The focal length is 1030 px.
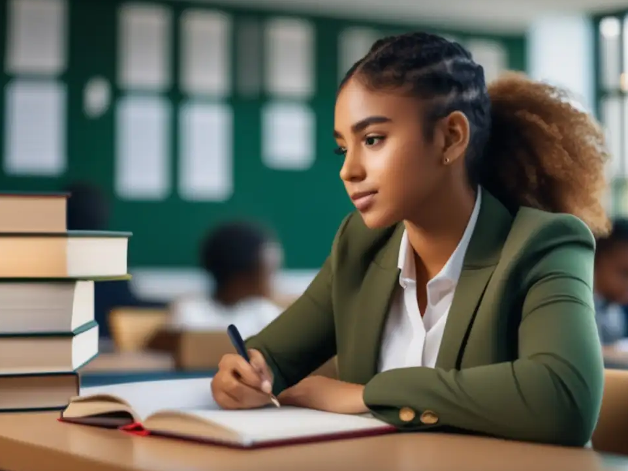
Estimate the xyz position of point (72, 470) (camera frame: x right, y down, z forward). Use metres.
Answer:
(-0.24, 0.24, 1.04)

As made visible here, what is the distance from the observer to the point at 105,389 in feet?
4.42

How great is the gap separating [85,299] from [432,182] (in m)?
0.51

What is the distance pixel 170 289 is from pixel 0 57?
7.93 ft

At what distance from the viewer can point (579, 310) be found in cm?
128

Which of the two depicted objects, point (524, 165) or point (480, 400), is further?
point (524, 165)

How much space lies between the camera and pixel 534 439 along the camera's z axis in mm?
1175

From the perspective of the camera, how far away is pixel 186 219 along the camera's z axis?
9197 millimetres

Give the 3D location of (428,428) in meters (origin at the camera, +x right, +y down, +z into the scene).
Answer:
(0.13, 0.23, 1.21)

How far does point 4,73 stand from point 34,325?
781 cm

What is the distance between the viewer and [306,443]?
110 centimetres

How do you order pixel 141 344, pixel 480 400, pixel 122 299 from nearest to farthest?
1. pixel 480 400
2. pixel 141 344
3. pixel 122 299

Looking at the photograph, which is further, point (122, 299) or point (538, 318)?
point (122, 299)

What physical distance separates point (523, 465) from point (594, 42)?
403 inches

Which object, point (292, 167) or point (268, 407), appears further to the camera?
point (292, 167)

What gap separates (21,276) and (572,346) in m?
0.71

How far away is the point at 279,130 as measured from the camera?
9671mm

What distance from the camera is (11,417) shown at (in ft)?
4.34

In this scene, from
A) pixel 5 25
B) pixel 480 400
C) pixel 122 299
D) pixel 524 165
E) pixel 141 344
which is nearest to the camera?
pixel 480 400

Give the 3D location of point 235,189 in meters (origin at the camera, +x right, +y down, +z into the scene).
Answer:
(-0.71, -0.42, 9.45)

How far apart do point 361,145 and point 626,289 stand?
439 cm

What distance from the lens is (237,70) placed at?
31.2 feet

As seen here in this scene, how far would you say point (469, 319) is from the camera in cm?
135
